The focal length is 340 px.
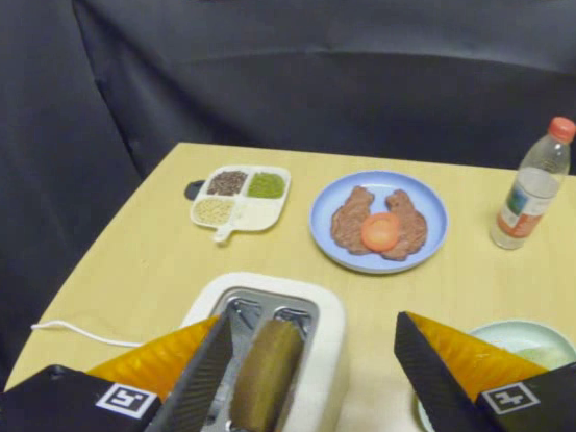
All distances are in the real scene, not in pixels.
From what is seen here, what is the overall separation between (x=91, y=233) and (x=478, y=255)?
0.910 m

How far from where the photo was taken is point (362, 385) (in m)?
0.328

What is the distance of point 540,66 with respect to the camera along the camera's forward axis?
1.492ft

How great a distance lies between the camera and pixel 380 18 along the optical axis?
1.653 feet

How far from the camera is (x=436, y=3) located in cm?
44.6

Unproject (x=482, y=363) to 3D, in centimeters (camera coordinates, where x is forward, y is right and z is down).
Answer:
(9.1, 6.4, 6.2)

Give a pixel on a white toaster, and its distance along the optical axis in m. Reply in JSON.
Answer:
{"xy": [323, 376], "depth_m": 0.201}

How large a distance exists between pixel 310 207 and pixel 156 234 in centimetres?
26.2

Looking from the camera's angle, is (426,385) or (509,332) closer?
(426,385)

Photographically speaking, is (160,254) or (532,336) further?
(160,254)

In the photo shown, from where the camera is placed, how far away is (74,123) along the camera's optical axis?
0.678 meters

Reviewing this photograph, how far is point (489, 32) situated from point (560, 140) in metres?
0.358

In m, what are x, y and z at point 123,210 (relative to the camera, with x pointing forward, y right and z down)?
(0.586, -0.314, -0.002)

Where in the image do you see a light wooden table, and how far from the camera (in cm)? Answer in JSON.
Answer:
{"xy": [432, 294], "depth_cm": 40.2}

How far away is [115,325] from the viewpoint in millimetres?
409

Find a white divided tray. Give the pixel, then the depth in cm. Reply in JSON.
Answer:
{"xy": [257, 214], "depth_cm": 52.3}

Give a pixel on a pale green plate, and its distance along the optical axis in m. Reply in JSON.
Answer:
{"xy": [526, 336], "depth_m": 0.300}

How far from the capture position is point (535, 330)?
294 millimetres

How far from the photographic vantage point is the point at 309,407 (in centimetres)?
18.3

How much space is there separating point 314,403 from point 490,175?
554 millimetres

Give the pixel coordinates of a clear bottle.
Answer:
(533,186)

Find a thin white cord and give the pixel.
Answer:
[74,328]

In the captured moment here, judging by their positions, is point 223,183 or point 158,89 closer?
point 223,183
